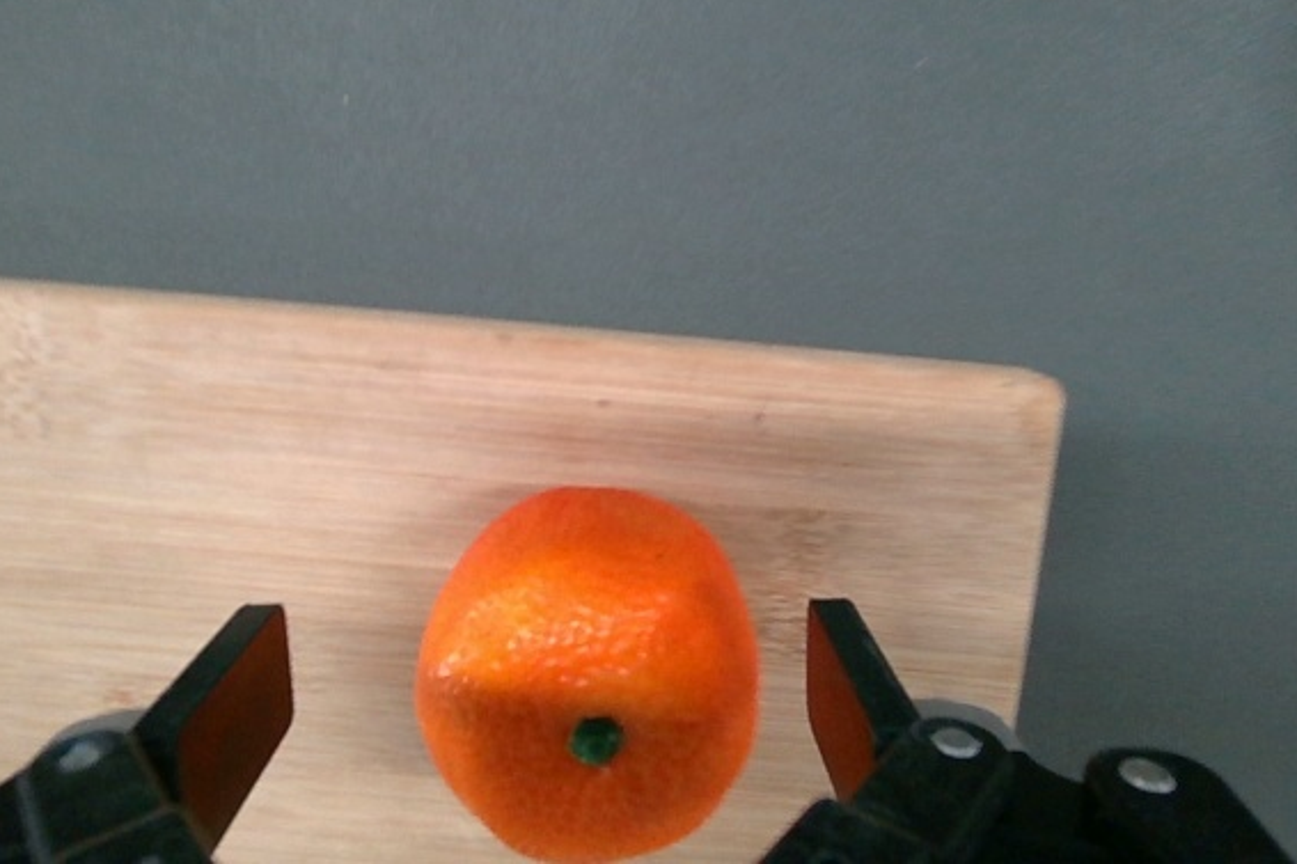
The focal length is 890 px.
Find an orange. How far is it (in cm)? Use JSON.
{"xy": [590, 670], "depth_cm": 15.1}
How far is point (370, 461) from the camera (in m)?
0.206
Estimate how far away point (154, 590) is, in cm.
21.1
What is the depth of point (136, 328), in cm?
20.3
